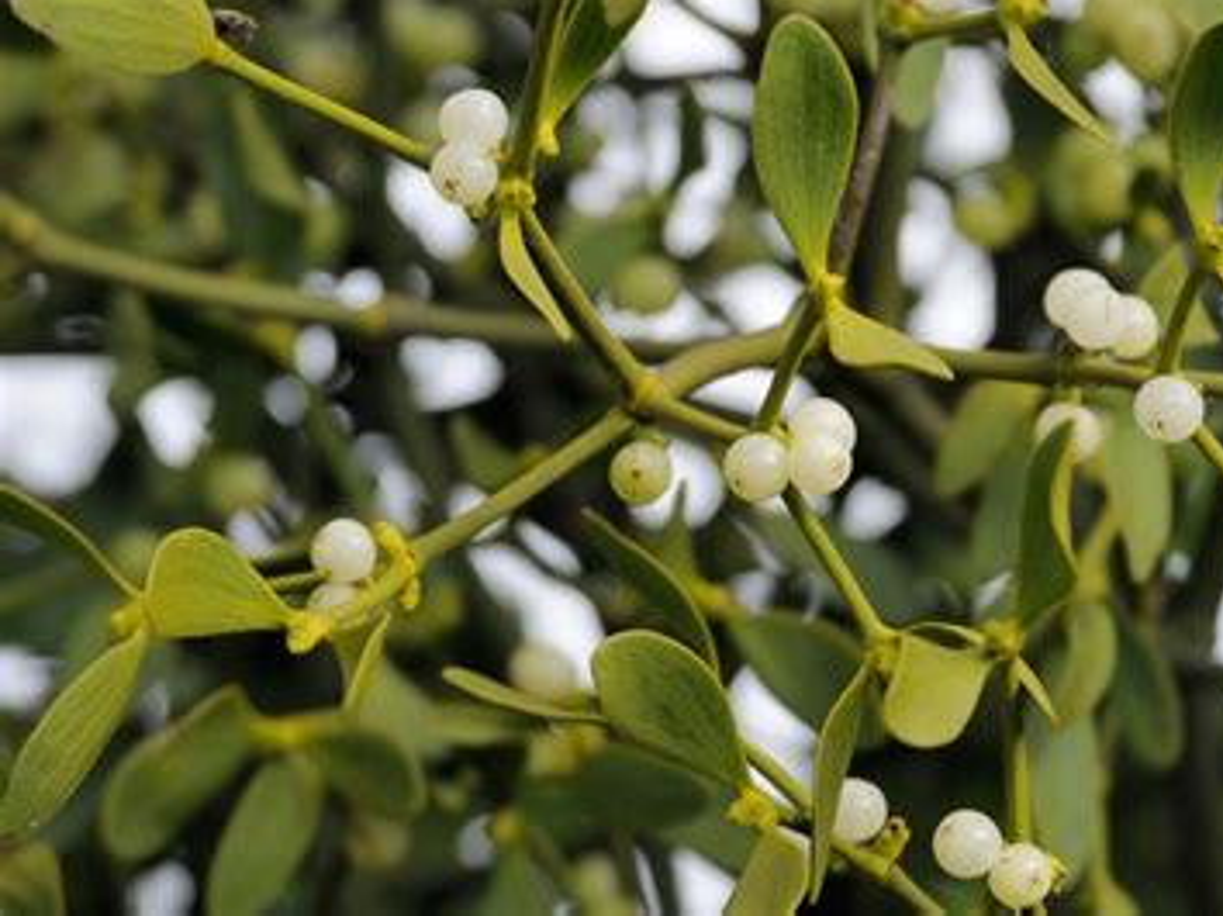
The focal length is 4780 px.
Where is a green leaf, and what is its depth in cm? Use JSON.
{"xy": [803, 136], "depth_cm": 71.6}
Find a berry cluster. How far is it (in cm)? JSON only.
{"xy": [796, 458], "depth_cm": 73.9}
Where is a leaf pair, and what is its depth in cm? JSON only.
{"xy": [1210, 160], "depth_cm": 72.8}
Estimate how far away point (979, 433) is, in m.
0.877
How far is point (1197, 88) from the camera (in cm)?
71.6
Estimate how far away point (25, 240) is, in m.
0.944
